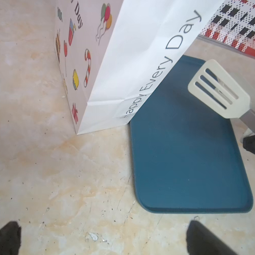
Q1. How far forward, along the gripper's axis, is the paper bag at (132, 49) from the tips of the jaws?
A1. 126 millimetres

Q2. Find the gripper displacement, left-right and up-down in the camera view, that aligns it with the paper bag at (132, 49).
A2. 32 millimetres to the right and 81 millimetres up

